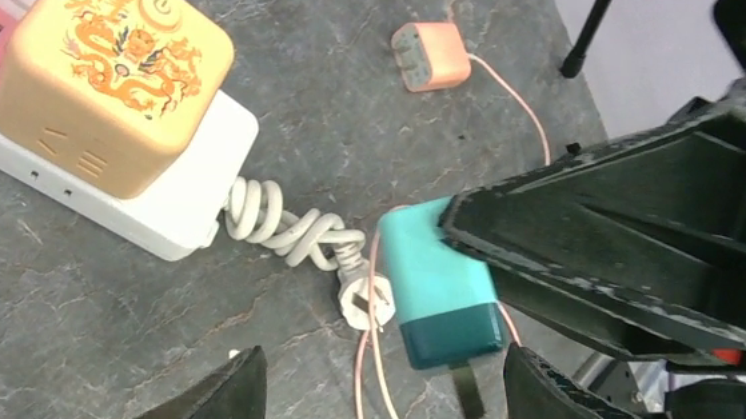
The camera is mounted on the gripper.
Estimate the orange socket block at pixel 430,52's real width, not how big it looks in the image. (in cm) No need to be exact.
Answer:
5
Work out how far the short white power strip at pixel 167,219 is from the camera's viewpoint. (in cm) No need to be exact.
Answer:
24
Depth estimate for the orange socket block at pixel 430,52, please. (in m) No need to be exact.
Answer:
0.38
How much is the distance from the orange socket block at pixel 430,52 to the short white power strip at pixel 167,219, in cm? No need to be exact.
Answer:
22
